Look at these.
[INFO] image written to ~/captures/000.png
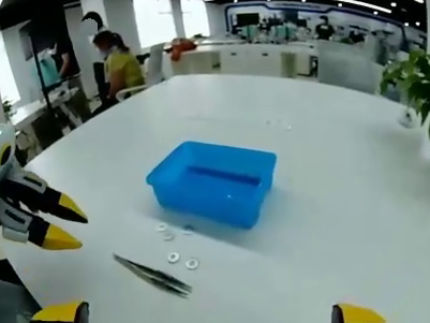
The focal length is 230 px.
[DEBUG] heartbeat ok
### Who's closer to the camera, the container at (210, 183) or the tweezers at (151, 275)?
tweezers

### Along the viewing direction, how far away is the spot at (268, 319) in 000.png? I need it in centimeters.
18.5

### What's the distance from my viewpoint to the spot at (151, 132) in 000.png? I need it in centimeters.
58.6

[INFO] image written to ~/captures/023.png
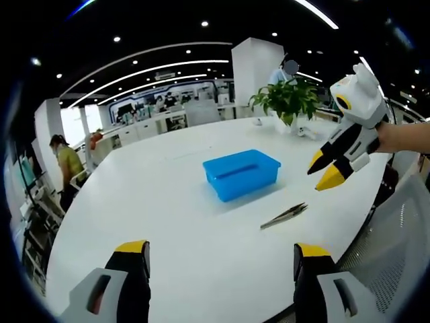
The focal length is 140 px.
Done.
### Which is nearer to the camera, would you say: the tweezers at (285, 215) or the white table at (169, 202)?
tweezers

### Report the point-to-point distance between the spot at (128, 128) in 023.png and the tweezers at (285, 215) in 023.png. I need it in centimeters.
274.8

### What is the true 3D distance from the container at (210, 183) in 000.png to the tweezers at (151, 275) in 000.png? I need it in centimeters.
18.0

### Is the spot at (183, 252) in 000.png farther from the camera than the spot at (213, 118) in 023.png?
no

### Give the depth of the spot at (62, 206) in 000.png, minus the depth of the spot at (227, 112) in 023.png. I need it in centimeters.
-357.9

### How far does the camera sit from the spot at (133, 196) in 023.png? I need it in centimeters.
35.1

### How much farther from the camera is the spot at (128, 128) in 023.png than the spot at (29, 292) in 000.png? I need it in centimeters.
186.1

